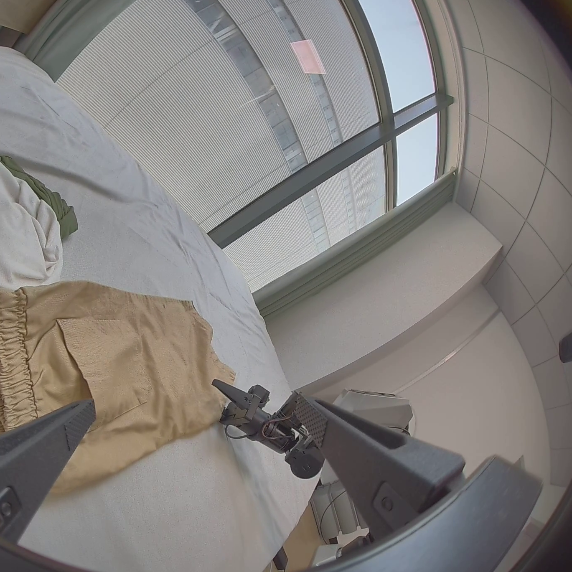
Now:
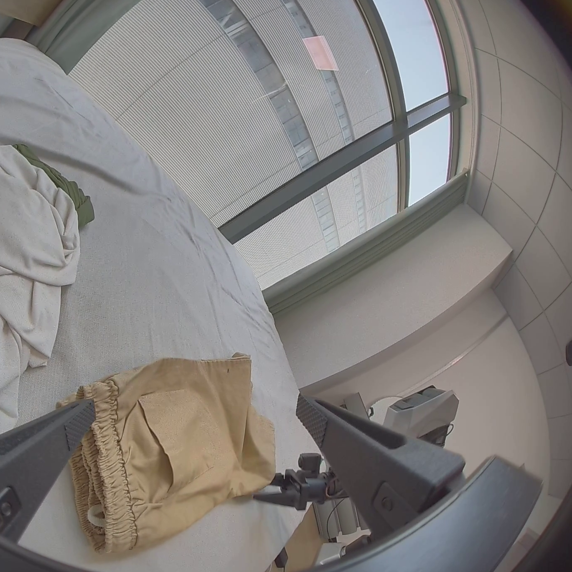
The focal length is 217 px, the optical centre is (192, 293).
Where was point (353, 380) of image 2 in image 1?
[347, 379]
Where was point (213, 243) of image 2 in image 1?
[202, 248]
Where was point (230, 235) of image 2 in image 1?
[220, 240]
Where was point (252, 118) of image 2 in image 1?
[240, 122]
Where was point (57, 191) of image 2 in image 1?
[39, 203]
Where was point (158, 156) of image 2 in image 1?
[146, 162]
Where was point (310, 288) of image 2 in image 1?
[302, 290]
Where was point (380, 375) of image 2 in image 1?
[375, 374]
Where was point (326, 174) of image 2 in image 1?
[315, 177]
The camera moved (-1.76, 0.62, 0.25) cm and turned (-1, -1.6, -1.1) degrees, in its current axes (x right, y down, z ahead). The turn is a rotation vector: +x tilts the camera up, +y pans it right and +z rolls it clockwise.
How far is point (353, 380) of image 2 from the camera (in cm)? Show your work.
Match in image 1: (347, 379)
Lens distortion: too large to triangulate
Depth ≈ 200.5 cm
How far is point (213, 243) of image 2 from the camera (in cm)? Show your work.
Match in image 1: (202, 248)
Lens distortion: small
Without the rotation = (202, 248) rotated by (1, 1.6, 1.1) degrees = (209, 244)
Parallax in x = 209 - 213 = -4 px, too small to triangulate
Depth ≈ 100.7 cm
